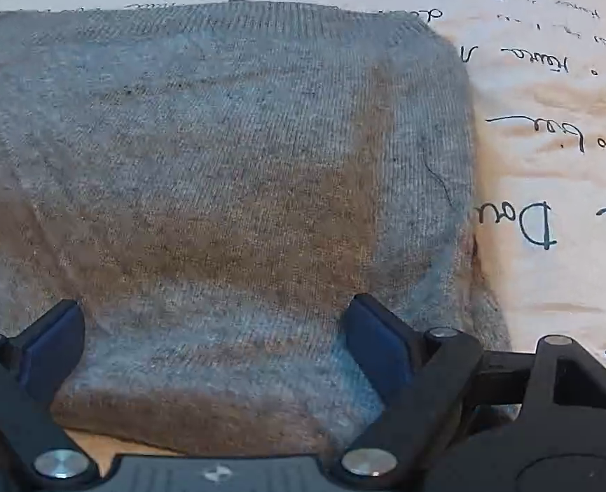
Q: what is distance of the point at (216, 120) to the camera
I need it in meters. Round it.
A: The depth is 0.21 m.
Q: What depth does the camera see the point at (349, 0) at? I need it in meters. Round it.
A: About 0.34 m from the camera.
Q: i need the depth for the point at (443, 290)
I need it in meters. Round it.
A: Somewhere near 0.15 m.
